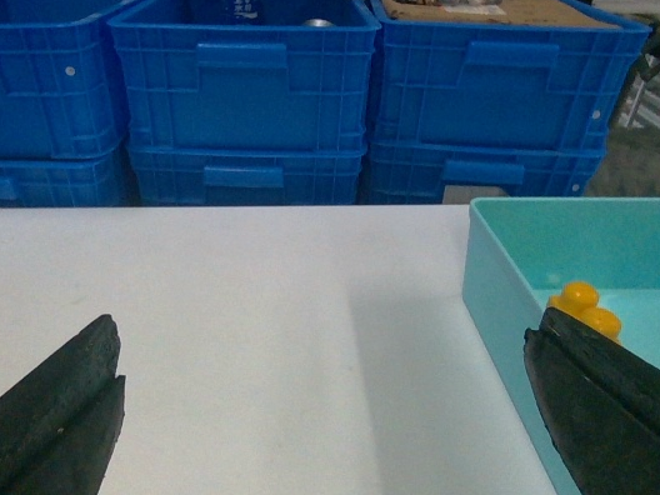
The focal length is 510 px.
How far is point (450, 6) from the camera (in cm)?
75.3
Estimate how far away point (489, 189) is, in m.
0.69
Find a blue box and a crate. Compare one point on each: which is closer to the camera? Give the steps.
Blue box: pixel (180, 176), depth ≈ 66.3 cm
Crate: pixel (278, 85), depth ≈ 59.6 cm
Depths: 59.6 < 66.3
Answer: crate
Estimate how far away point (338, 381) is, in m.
0.39
